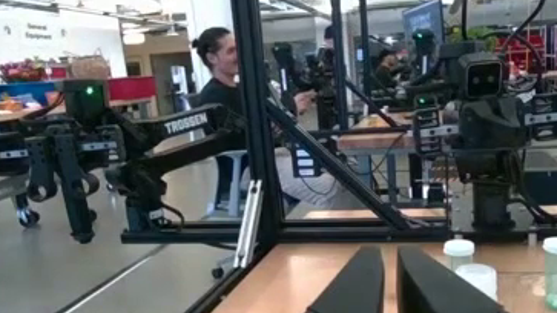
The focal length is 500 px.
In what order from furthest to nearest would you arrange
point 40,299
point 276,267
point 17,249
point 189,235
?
point 17,249
point 40,299
point 189,235
point 276,267

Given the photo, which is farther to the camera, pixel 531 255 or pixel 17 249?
pixel 17 249

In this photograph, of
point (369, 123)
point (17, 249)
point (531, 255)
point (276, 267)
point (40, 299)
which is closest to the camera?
point (531, 255)

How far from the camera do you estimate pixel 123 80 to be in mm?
4744

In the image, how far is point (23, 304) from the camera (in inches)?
113.93

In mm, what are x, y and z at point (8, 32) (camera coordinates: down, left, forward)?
(-1146, 2494, 5108)

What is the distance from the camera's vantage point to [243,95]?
0.823 metres

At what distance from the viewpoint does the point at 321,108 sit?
2.578 meters

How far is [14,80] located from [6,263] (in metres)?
1.532

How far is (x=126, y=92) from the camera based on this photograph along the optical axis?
4.762 metres

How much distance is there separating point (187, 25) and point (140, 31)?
49.9 cm

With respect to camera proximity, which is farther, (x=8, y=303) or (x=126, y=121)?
(x=8, y=303)

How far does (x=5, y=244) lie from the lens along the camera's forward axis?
4066 millimetres

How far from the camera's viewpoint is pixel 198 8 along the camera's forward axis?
521.2cm

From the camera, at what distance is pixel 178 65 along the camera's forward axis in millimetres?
5358

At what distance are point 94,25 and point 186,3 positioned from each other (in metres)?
0.953

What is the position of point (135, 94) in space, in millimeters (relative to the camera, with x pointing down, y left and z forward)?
(-560, 1276, 4812)

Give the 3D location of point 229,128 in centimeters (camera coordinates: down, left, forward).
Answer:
(-5.6, 9.5, 103.8)

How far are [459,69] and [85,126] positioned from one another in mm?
675

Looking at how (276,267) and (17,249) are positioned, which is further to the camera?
(17,249)

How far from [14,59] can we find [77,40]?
1.910 feet

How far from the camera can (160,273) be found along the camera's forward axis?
310.6cm

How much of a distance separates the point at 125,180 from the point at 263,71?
318 mm
